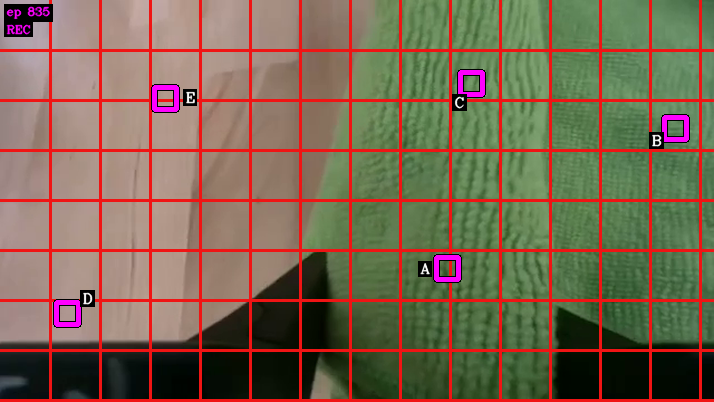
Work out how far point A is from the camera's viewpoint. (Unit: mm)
~69 mm
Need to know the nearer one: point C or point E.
point C
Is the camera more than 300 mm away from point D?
no
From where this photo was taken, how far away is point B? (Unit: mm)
~112 mm
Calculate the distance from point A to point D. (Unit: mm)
~161 mm
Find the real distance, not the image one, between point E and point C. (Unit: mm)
~141 mm
